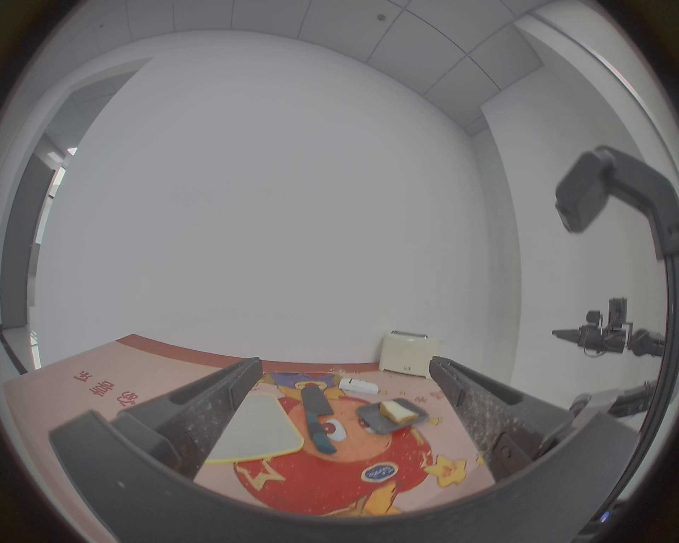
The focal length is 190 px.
Range to the surface at x=492, y=237? Reply in plain English. The camera is separated from the surface at x=492, y=237 by 67.8 centimetres.
